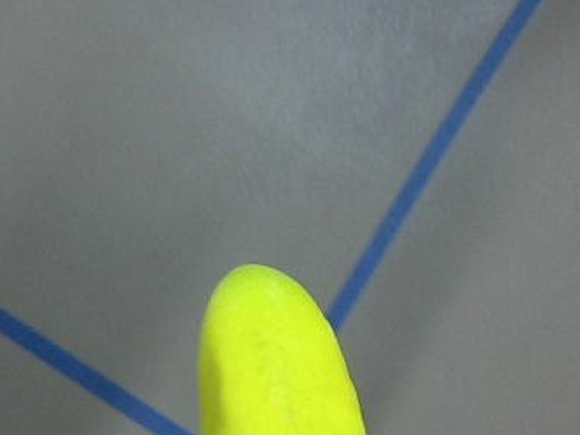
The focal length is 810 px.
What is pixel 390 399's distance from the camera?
412 mm

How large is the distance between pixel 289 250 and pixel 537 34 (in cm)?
18.8

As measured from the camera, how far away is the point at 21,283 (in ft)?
1.27

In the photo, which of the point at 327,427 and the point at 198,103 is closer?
the point at 327,427

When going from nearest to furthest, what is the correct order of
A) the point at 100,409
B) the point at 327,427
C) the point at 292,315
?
the point at 327,427 → the point at 292,315 → the point at 100,409

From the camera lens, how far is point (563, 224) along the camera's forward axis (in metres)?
0.45

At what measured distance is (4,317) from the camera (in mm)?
384

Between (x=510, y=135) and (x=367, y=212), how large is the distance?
93 millimetres

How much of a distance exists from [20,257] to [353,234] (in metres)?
0.17

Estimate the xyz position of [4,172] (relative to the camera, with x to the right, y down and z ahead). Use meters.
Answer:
(-0.142, -0.023, 0.397)

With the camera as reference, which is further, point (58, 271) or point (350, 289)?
point (350, 289)

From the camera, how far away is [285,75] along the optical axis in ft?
1.42

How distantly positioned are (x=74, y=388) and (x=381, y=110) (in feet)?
0.71

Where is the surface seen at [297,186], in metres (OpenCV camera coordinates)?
(0.004, -0.016, 0.424)

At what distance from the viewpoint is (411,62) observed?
0.45m

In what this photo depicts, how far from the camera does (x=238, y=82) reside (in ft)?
1.41

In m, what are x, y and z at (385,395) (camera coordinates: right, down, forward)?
(0.049, 0.092, 0.412)

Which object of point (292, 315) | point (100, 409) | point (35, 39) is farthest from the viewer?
point (35, 39)

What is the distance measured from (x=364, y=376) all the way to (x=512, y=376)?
8.0 centimetres

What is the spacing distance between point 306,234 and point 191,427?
4.50 inches

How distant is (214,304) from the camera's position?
192 millimetres

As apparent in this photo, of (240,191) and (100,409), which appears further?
(240,191)

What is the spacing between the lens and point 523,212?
0.45m
